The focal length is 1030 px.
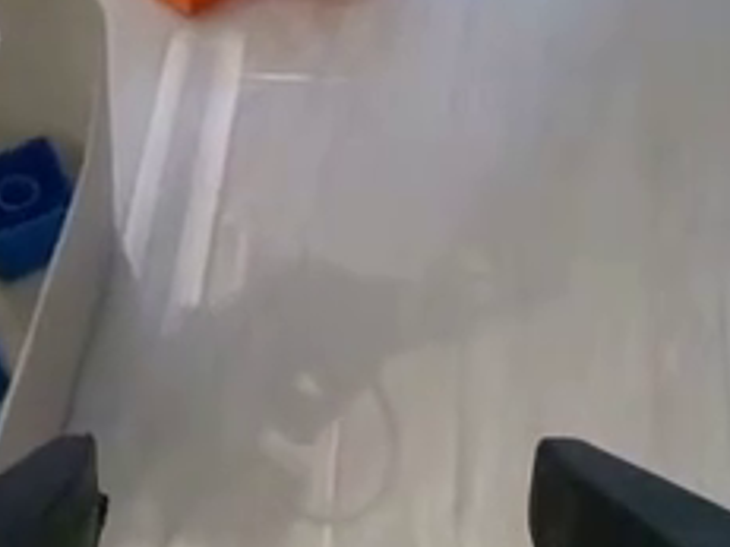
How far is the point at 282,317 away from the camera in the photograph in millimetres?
306

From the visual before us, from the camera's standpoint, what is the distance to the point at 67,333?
26.5 centimetres

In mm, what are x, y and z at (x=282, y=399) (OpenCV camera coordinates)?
(-24, 36, 289)

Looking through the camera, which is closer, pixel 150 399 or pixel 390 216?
pixel 150 399

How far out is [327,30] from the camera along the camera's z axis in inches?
15.02

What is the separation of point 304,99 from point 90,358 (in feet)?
0.407

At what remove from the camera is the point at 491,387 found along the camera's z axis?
0.975ft

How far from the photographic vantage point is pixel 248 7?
38.6 centimetres

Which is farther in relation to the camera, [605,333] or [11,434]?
[605,333]

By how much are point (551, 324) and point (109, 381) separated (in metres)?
0.130

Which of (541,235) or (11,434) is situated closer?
(11,434)

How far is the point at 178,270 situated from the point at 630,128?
15.9 centimetres

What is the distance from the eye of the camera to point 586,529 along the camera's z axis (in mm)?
96

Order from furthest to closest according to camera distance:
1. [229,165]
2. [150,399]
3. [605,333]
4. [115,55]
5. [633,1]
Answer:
[633,1] > [115,55] > [229,165] > [605,333] > [150,399]

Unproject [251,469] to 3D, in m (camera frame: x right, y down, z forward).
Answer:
(-0.032, 0.053, 0.276)

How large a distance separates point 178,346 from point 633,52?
0.647ft

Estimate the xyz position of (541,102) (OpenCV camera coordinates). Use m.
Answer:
(0.058, -0.058, 0.366)

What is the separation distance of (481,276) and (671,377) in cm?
6.0

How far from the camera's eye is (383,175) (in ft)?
1.120

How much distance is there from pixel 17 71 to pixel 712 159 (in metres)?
0.223

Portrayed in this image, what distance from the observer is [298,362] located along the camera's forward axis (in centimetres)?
29.7

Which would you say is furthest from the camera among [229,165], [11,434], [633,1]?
[633,1]

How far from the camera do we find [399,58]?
14.74 inches
